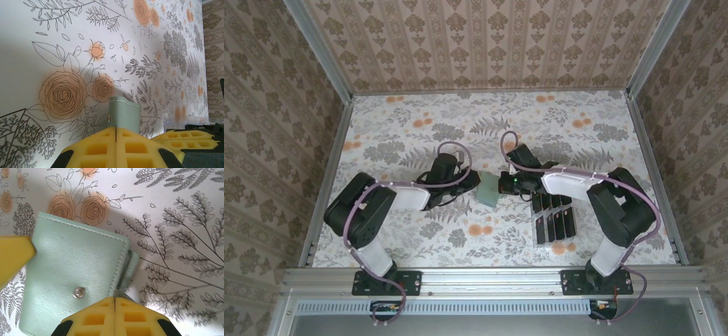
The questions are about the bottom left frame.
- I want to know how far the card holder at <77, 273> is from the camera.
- ~10.2 cm
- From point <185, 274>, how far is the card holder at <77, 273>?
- ~7.7 cm
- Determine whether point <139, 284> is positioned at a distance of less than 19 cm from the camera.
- yes
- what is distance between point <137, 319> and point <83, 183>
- ~11.8 cm
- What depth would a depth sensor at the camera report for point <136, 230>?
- ~10.6 cm
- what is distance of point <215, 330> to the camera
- ~8.9 cm
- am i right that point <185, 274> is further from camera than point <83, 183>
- no
